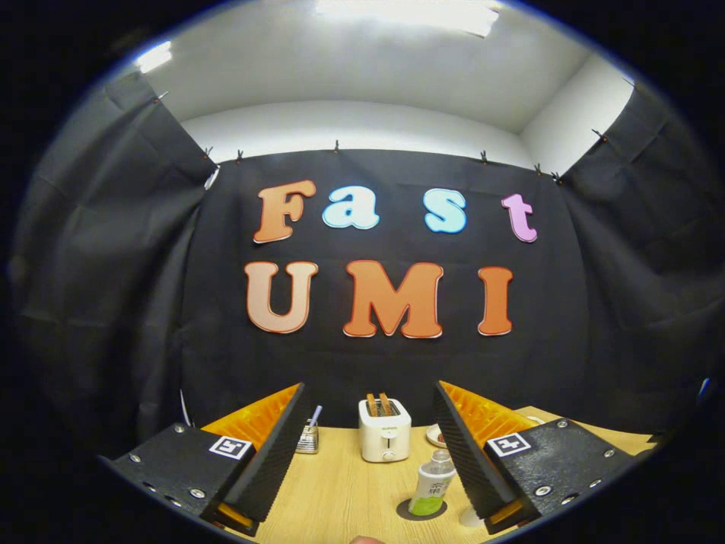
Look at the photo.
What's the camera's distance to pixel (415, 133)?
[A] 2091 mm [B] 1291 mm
A

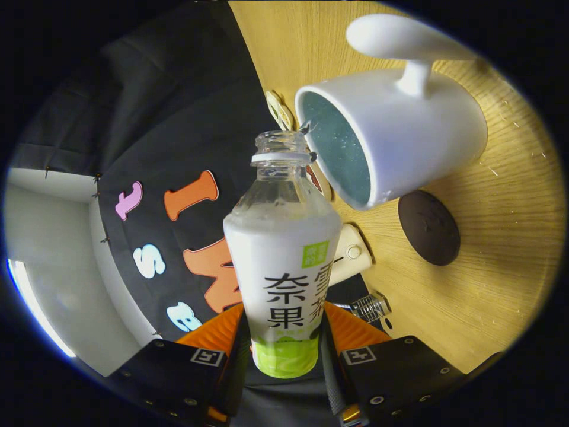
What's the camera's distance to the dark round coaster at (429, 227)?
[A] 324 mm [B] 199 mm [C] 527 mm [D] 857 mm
B

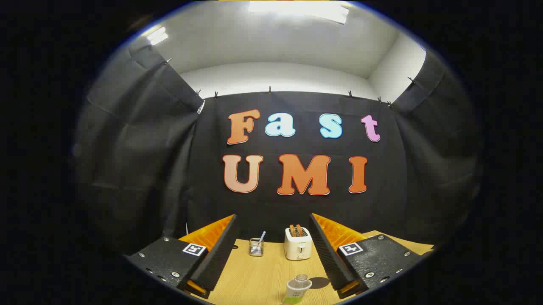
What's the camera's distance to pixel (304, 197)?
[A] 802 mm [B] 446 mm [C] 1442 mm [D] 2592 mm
A

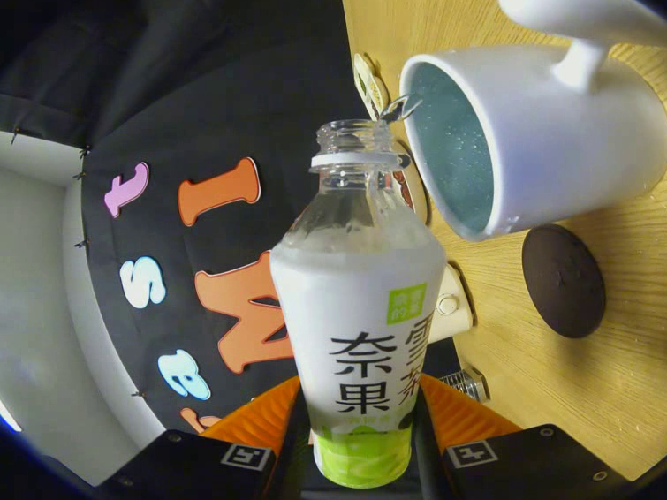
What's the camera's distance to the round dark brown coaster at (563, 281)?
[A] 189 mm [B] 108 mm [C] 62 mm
A

